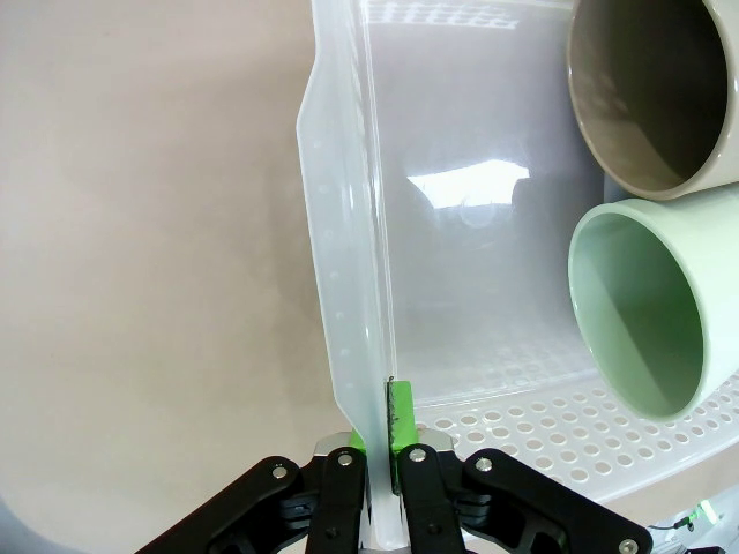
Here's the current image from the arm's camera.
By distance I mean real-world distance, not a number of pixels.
Query: How far is it from pixel (285, 179) over to pixel (155, 200)?
Result: about 59 mm
Query: dist pixel (635, 353) to pixel (484, 479)?
Result: about 118 mm
Query: Range to pixel (285, 179)?
Result: about 172 mm
Query: Give me the direct distance from pixel (397, 194) to pixel (592, 329).
Result: about 107 mm
Query: Camera-to-pixel (635, 353) range?
Result: about 158 mm
Query: At what distance from the camera does pixel (155, 200) appear?
Result: about 167 mm
Query: What margin of depth does pixel (397, 194) have over pixel (484, 479)?
Result: about 88 mm
Query: Where along the depth axis is pixel (43, 158), counting from the camera?
Result: about 150 mm
